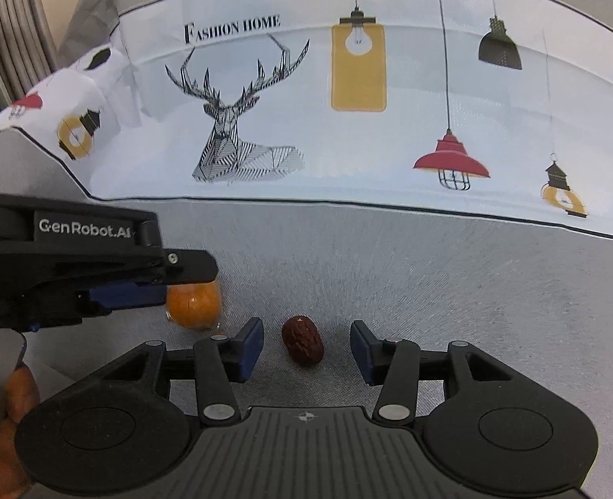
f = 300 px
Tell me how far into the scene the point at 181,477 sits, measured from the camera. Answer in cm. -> 3.6 centimeters.
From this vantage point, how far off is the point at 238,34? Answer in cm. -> 29.1 centimeters.
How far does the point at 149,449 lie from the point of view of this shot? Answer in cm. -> 4.0 centimeters.
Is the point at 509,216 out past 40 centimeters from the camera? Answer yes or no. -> No.
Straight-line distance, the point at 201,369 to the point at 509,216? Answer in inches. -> 10.7 inches.
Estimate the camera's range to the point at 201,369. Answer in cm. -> 7.5 centimeters.
